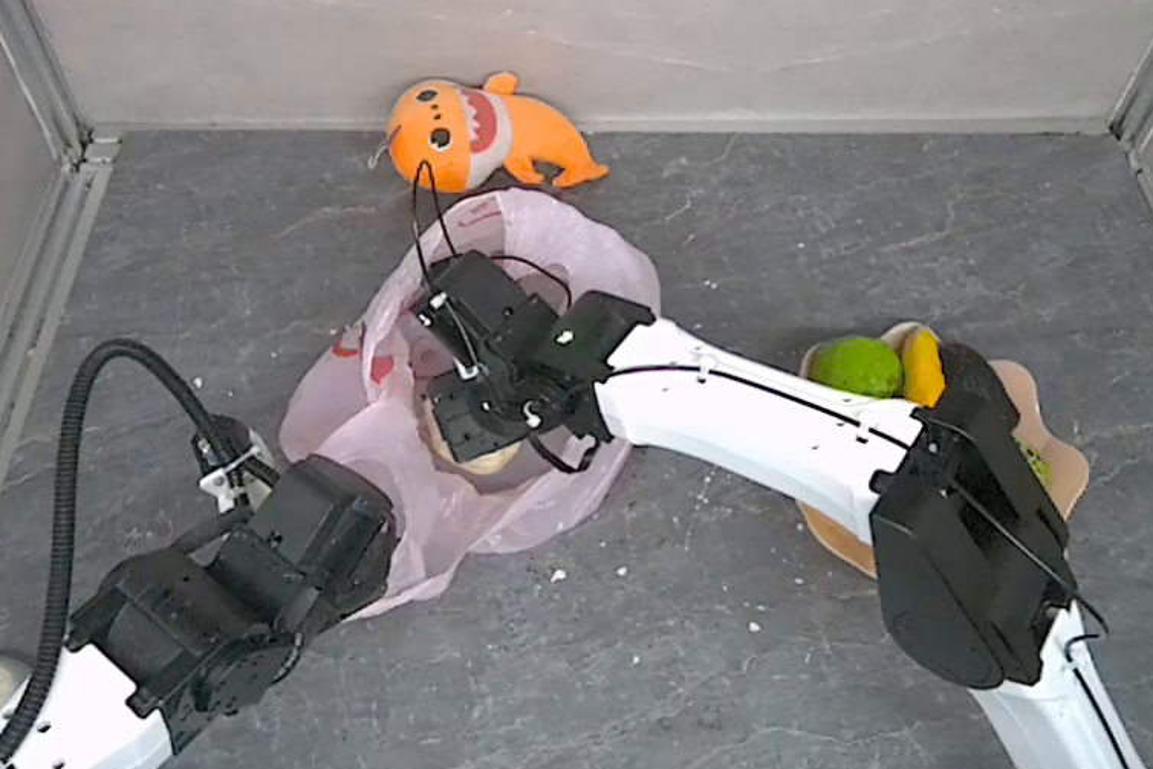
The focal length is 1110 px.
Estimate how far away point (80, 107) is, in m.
1.250
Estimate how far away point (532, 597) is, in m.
0.902
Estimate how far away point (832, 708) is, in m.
0.846
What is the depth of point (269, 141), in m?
1.231
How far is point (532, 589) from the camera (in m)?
0.904
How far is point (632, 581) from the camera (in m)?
0.909
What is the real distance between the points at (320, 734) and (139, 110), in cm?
71.7
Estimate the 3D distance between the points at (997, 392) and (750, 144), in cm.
39.9
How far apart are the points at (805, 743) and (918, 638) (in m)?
0.317
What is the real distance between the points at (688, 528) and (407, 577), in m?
0.267
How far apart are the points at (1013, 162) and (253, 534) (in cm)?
93.6
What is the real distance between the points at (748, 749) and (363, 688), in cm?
29.4
